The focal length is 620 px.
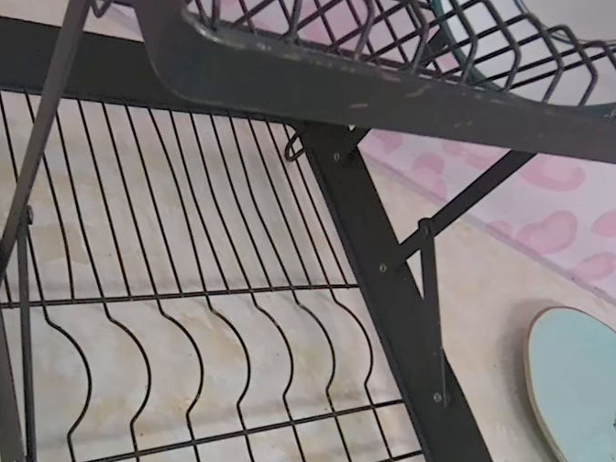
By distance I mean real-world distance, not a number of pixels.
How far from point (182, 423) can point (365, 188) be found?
222 mm

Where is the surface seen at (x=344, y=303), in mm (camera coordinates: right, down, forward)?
(25, 57, 487)

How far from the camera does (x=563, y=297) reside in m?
0.68

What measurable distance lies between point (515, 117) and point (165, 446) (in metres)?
0.24

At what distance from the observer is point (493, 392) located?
53.4 centimetres

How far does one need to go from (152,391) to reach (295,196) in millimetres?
224

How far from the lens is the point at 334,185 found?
509 millimetres

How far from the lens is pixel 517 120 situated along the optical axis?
228 millimetres

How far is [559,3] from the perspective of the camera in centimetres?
33.2

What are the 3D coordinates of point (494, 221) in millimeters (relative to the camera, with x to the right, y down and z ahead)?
(198, -3, 712)

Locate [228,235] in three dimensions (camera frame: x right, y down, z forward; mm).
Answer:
(-61, 5, 451)

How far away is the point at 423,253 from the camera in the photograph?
0.43 metres

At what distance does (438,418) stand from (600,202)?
1.204 ft

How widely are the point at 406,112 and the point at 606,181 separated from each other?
0.54 meters

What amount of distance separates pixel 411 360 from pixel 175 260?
17.9 centimetres

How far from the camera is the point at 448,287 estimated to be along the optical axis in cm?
58.0

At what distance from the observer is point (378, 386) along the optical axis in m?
0.46

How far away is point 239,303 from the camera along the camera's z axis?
426 millimetres
